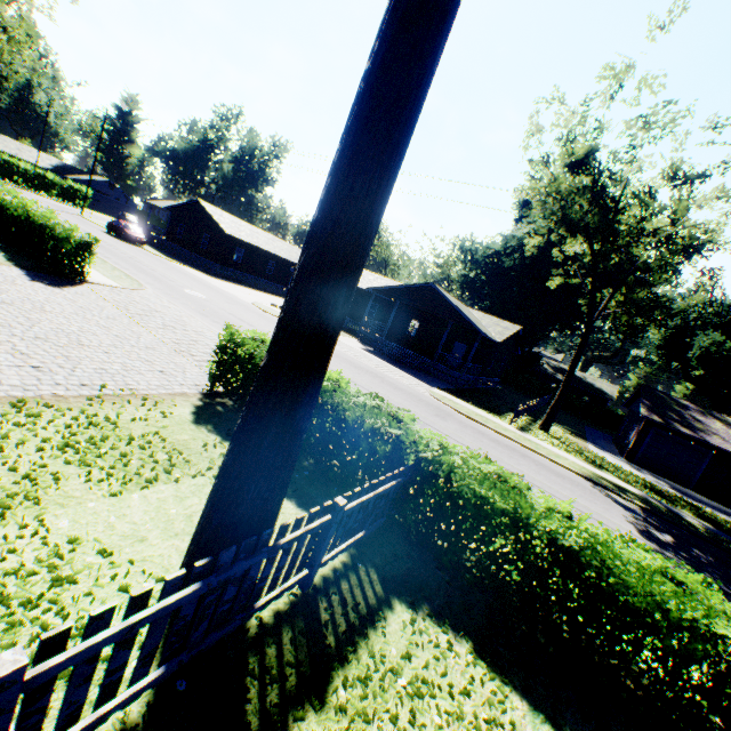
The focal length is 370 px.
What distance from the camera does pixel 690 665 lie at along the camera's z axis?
4.81 m

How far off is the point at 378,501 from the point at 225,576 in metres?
3.06

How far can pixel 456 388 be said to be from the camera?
27.5m

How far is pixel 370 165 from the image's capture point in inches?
119

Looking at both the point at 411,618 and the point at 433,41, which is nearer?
the point at 433,41

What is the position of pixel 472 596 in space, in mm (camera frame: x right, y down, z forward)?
(1679, 3636, 5746)

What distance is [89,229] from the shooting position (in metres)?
33.4

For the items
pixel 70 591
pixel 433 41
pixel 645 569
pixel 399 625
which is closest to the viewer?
pixel 433 41

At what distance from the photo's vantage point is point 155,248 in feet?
130

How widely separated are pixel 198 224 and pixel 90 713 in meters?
45.5

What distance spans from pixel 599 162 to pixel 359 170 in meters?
24.1

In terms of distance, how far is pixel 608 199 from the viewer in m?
20.7

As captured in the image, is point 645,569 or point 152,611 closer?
point 152,611

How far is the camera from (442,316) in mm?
28719

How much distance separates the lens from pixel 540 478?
13578 mm

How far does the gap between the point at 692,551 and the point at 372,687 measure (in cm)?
1424

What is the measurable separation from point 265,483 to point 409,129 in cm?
349

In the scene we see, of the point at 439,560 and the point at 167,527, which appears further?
the point at 439,560

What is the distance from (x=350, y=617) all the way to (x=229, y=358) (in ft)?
21.0

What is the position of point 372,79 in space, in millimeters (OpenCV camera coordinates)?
(59, -2261, 2889)

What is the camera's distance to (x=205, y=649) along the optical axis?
10.9 ft

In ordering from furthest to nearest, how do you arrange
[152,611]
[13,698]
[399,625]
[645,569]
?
[645,569] → [399,625] → [152,611] → [13,698]

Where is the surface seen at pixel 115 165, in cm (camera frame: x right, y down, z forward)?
(-5352, -4298, 7838)
